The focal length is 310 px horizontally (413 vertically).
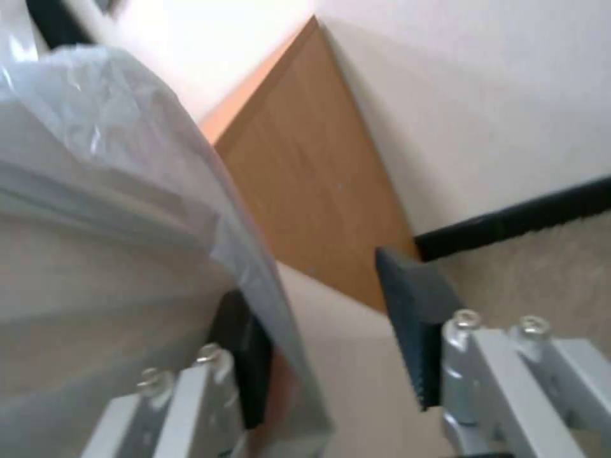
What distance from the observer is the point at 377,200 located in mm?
503

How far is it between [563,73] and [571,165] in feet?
0.361

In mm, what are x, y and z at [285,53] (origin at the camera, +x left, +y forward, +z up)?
(23, 364, 158)

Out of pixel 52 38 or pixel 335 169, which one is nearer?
pixel 335 169

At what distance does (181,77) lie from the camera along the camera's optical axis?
636 millimetres

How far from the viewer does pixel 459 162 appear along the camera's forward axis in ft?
1.669

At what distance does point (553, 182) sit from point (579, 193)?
0.117 ft

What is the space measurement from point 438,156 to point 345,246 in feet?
0.766

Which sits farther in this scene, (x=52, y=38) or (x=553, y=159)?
(x=52, y=38)

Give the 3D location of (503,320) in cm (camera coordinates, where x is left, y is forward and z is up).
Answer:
(-29.9, 46.0, -10.1)

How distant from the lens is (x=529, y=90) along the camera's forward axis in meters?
0.421

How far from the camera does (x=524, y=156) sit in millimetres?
466

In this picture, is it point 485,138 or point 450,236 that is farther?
point 450,236

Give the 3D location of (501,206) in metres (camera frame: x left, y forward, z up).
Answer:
(-0.333, 0.520, 0.032)

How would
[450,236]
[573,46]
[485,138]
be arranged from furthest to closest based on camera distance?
1. [450,236]
2. [485,138]
3. [573,46]

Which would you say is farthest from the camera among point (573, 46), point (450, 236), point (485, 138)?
point (450, 236)

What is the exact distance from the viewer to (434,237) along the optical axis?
0.594 metres

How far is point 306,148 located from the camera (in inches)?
14.46

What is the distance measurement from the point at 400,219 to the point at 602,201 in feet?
0.953

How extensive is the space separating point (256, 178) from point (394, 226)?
32.5 cm

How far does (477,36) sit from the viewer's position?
41.3 centimetres

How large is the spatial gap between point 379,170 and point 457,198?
0.487ft

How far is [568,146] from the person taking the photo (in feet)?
1.438
